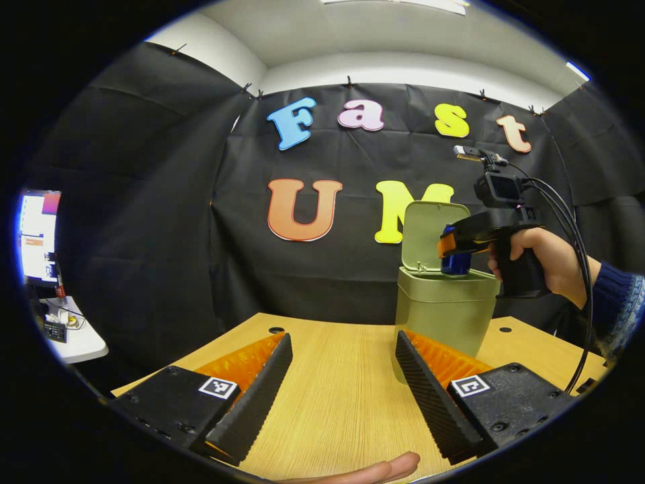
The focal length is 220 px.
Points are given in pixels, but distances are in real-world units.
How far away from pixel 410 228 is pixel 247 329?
1.884 feet

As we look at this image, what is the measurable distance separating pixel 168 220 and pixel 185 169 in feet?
0.752

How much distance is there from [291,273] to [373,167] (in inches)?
23.37

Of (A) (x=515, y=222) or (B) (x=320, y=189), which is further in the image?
(B) (x=320, y=189)

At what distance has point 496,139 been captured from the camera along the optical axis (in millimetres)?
675

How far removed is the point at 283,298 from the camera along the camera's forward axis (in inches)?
31.79

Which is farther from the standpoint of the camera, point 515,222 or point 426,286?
point 426,286

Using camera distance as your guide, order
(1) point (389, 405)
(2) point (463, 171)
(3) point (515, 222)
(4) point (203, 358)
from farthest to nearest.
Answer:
(2) point (463, 171)
(4) point (203, 358)
(1) point (389, 405)
(3) point (515, 222)

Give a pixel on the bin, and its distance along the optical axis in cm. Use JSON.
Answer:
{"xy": [445, 315], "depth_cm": 30.0}

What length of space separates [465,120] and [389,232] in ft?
2.566

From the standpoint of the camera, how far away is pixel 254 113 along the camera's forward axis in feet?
2.869

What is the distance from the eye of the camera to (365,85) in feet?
2.722

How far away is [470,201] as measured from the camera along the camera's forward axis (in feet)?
2.361

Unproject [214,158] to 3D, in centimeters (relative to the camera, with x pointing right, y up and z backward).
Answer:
(-47.4, 40.2, -77.9)

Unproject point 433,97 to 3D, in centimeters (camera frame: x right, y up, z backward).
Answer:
(54.3, 87.2, -76.0)

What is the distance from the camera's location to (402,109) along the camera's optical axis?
801mm

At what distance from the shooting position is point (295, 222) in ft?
2.737

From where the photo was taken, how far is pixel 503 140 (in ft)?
2.161
